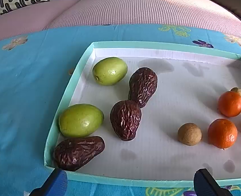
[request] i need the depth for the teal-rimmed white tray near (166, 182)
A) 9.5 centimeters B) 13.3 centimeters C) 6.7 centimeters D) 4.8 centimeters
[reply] B
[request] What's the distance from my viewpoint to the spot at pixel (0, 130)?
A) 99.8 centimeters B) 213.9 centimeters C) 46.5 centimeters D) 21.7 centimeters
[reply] D
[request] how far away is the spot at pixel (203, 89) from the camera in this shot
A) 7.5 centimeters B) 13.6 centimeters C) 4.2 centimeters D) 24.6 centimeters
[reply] D
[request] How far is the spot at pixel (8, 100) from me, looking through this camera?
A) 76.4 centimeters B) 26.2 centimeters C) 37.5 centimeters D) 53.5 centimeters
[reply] B
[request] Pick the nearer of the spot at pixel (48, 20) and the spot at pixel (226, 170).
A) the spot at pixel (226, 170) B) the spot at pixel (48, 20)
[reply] A
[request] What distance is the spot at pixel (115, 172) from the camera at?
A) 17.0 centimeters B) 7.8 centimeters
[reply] A
